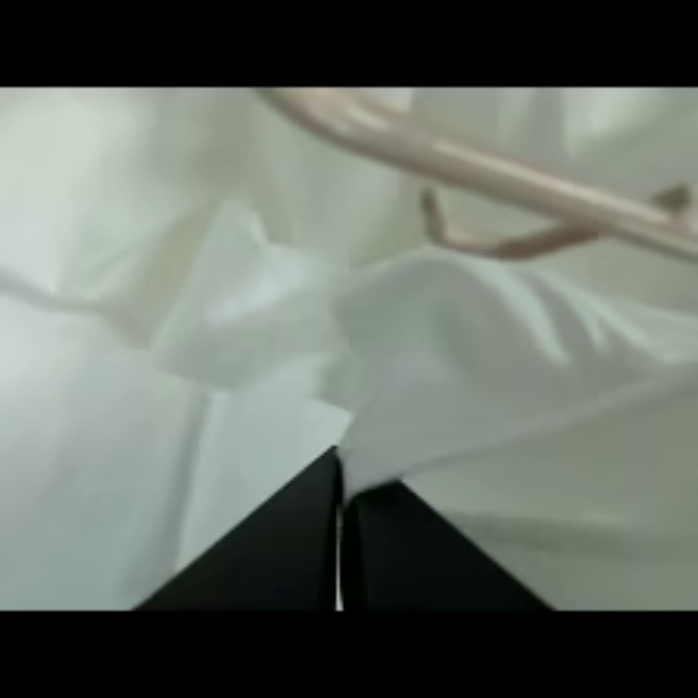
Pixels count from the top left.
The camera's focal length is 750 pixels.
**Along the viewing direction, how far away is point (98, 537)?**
27.7cm

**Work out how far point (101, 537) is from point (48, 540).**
2.0cm

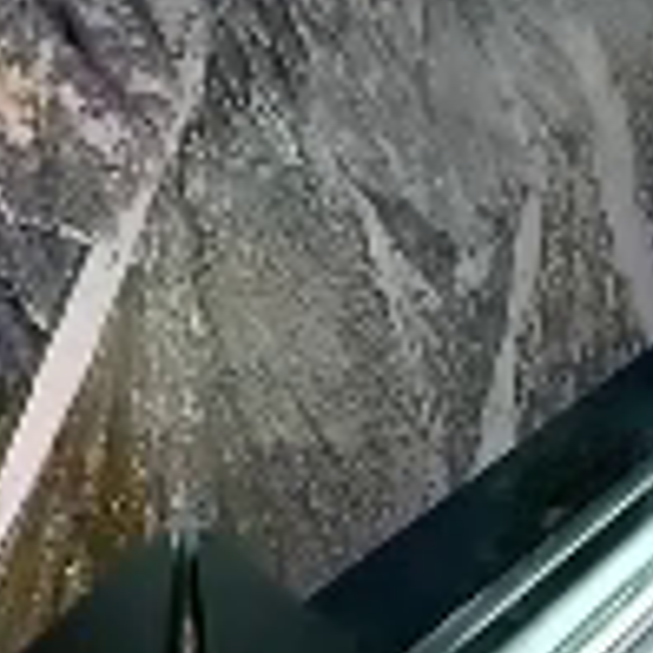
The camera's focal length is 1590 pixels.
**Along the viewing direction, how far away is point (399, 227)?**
53.7cm

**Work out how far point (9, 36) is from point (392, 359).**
15.9cm

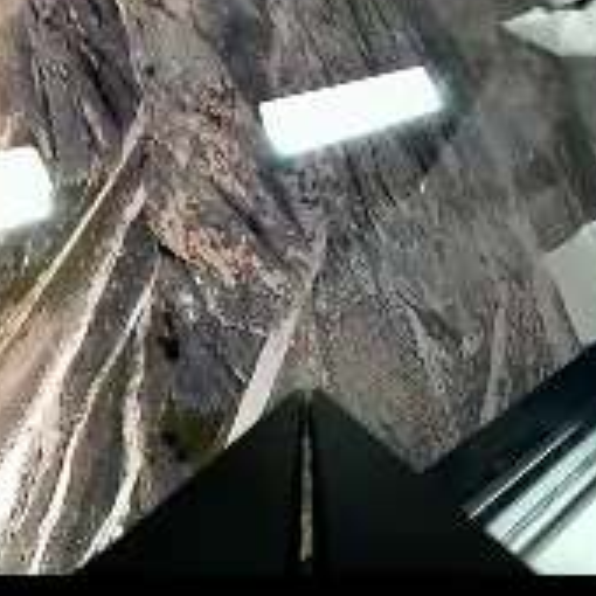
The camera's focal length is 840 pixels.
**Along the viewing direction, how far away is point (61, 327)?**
45.7cm

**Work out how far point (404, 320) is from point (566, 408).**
13.3cm

